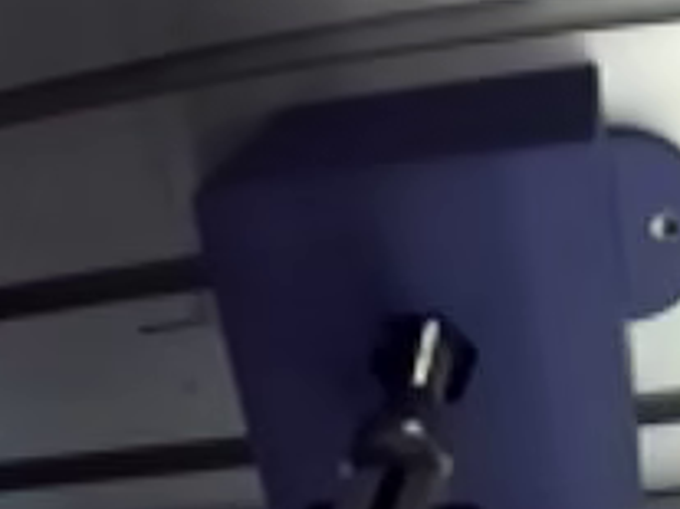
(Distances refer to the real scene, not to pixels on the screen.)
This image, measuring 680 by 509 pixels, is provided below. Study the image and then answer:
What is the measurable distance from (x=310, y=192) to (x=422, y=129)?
1.18 inches

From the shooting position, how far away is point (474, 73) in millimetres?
283

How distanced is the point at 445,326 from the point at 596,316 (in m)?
0.027

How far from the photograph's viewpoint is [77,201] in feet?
1.026

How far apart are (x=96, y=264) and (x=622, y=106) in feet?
0.445

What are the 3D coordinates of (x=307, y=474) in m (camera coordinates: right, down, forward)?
(-0.007, 0.042, 0.243)

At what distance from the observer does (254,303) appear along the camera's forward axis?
0.767 feet

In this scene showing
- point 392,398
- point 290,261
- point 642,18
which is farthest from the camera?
point 642,18

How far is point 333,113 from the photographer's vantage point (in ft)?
0.902

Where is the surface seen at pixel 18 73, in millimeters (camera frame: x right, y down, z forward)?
(-81, -45, 304)

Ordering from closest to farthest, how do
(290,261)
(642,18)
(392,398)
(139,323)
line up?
(392,398) → (290,261) → (642,18) → (139,323)

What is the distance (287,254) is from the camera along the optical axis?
230mm

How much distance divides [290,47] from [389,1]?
0.028 m

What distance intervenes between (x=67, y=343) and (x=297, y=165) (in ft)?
0.388

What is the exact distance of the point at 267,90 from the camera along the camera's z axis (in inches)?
11.60

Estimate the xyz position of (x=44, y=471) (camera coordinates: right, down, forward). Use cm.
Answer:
(-8.6, 5.9, 34.9)

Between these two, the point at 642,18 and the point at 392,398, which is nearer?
the point at 392,398

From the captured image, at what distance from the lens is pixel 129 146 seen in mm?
306

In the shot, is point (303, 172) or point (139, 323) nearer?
point (303, 172)

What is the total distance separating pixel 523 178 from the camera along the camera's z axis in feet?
0.711

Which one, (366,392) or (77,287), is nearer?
(366,392)

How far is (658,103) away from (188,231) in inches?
4.59

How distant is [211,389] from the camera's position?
323 millimetres
